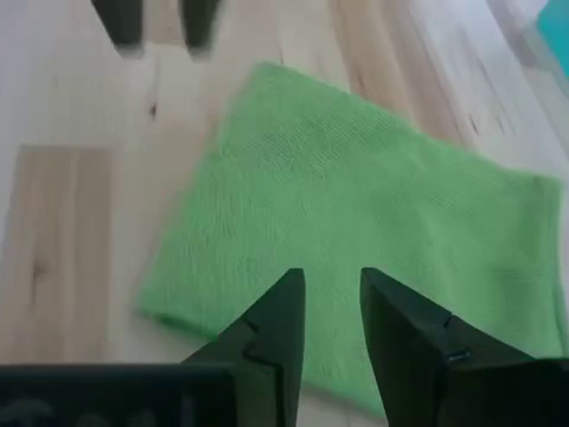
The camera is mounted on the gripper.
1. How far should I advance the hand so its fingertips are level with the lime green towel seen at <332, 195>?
Around 9.8 cm forward.
